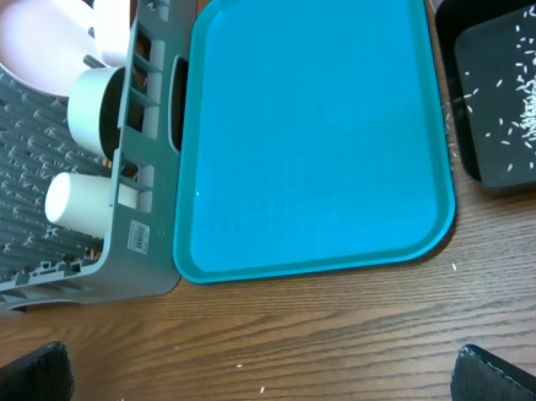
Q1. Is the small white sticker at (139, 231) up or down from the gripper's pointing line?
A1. down

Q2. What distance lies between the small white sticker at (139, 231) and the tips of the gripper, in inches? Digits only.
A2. 14.1

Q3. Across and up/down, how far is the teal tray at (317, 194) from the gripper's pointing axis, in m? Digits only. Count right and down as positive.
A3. (0.055, 0.073)

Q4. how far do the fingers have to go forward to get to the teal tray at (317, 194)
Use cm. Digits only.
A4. 30.4

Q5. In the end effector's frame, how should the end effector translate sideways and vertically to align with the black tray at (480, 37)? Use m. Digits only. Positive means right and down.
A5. (0.196, -0.073)

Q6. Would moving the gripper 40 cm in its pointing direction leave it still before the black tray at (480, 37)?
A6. No

